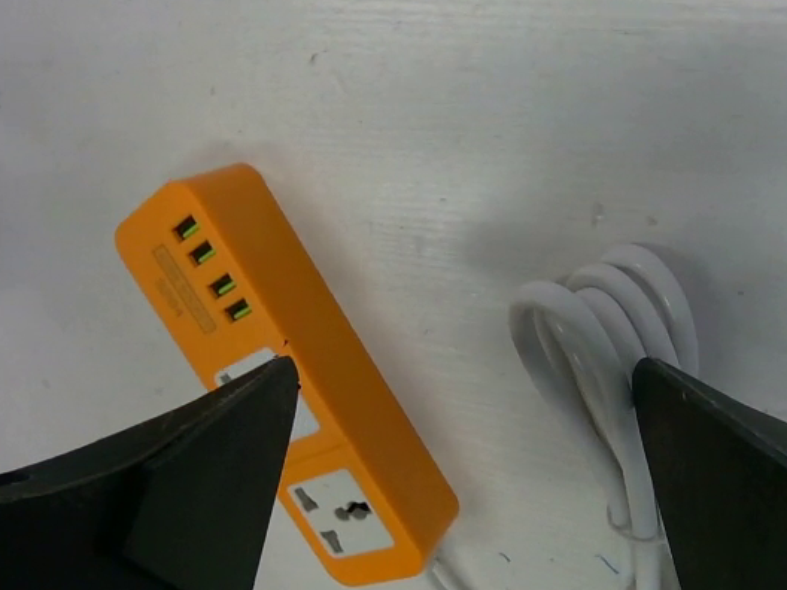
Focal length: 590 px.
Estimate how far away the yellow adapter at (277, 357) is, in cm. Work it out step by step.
Physical size ≈ 15.5 cm
Endpoints: (170, 183), (411, 575)
Apparent size = √((411 - 170)² + (575 - 183)²) = 460 px
Depth = focal length × physical size / apparent size = 590 × 15.5 / 460 = 19.9 cm
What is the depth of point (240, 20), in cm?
18.9
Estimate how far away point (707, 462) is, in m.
0.10
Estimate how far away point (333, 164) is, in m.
0.20
